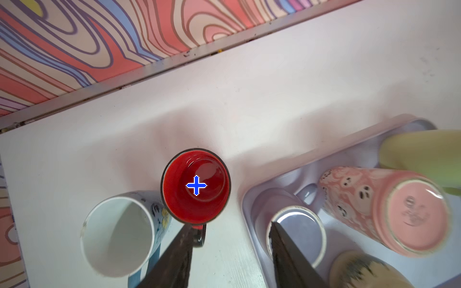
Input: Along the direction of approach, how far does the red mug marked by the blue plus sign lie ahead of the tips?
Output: 16.0cm from the fingertips.
